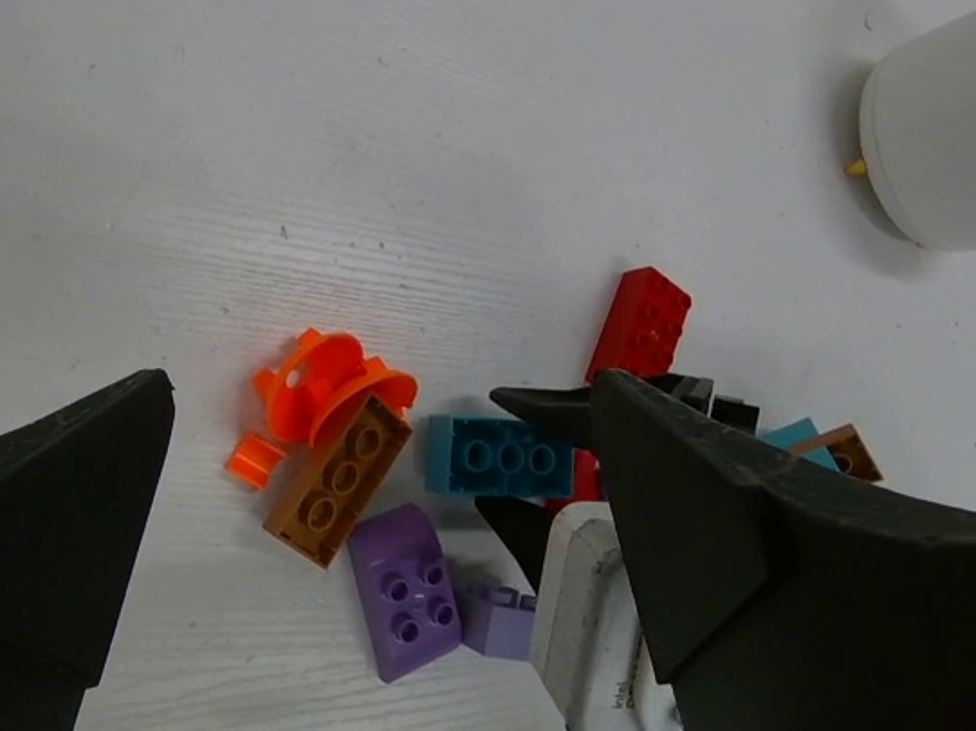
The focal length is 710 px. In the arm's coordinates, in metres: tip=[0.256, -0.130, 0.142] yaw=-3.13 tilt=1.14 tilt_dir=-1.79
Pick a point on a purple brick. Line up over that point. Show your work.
Purple brick: at (395, 551)
Going straight down, the gripper lands at: (233, 413)
Error right in the image ≈ 0.061 m
Error up in the image ≈ -0.053 m
Image right, in the arm's axes = (cos(yaw), sin(yaw)) = (cos(-3.13), sin(-3.13)) = (-1.000, -0.012)
Image up, in the arm's axes = (-sin(yaw), cos(yaw)) = (0.012, -1.000)
Move = error right × image right + error up × image up = 0.061 × (-1.000, -0.012) + (-0.053) × (0.012, -1.000) = (-0.062, 0.052) m
New position = tip + move = (0.256, -0.130) + (-0.062, 0.052) = (0.194, -0.078) m
Length of the move = √((-0.062)² + 0.052²) = 0.081 m
Lined up before moving (within 0.02 m)? 0.081 ≥ 0.02, so no
